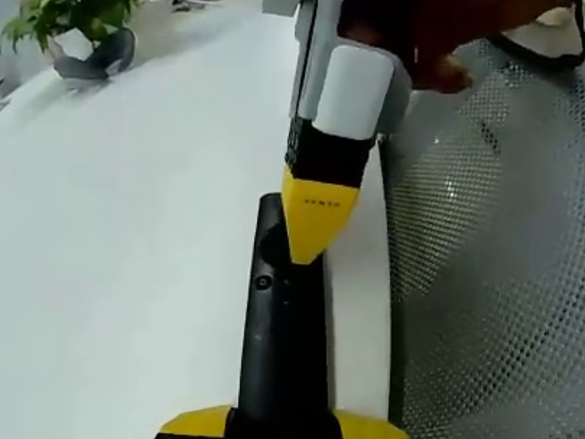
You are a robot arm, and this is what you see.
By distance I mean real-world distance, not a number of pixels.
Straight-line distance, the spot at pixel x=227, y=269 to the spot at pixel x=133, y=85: 39.3cm.
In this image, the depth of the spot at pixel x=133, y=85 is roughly 39.9cm.
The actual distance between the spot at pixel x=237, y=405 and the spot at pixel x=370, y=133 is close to 12.2cm.
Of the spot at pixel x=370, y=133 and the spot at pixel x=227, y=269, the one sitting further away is the spot at pixel x=227, y=269.
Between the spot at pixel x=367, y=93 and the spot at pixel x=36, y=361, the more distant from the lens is the spot at pixel x=36, y=361.
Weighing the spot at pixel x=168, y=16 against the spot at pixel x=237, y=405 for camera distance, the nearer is the spot at pixel x=237, y=405.
